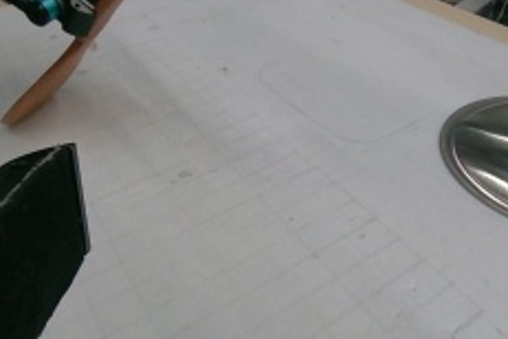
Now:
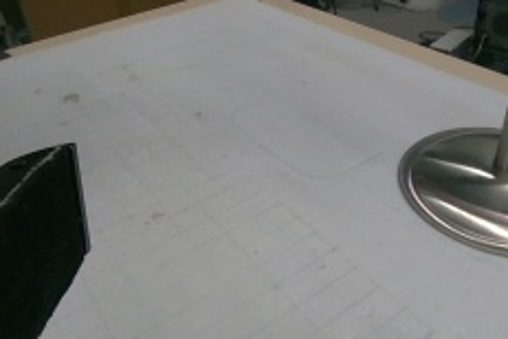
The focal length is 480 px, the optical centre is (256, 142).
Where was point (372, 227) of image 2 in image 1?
[414, 197]
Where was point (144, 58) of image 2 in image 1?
[164, 7]
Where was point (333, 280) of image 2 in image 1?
[374, 251]
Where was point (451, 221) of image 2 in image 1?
[499, 195]
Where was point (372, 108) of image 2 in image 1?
[409, 71]
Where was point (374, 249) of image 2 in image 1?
[417, 221]
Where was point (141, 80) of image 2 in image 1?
[162, 30]
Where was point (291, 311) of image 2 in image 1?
[331, 282]
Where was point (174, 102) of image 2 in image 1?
[198, 55]
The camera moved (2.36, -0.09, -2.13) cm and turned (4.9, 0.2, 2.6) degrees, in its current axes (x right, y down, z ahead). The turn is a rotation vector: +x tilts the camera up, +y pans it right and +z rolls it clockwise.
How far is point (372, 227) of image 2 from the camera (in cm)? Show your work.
Match in image 1: (414, 197)
Lens distortion: small
With the camera's turn undone = (414, 197) rotated by (-4.9, -0.2, -2.6) degrees = (417, 232)
Parallax in x = 417 - 372 = 45 px
Pixels from centre = 417 - 256 = 161 px
Depth = (focal length * move right - pixels from centre * move ahead) / parallax = (480 * 2.36 - 161 * (-2.13)) / 45 = (1132.8 - (-342.93)) / 45 = 1475.73 / 45 = 32.8 cm
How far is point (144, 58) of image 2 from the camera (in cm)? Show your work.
Match in image 1: (164, 7)
Lens distortion: small
With the camera's turn undone = (164, 7) rotated by (-4.9, -0.2, -2.6) degrees = (159, 54)
Parallax in x = 159 - 144 = 15 px
Pixels from centre = 159 - 256 = -97 px
Depth = (focal length * move right - pixels from centre * move ahead) / parallax = (480 * 2.36 - (-97) * (-2.13)) / 15 = (1132.8 - 206.61) / 15 = 926.19 / 15 = 61.7 cm
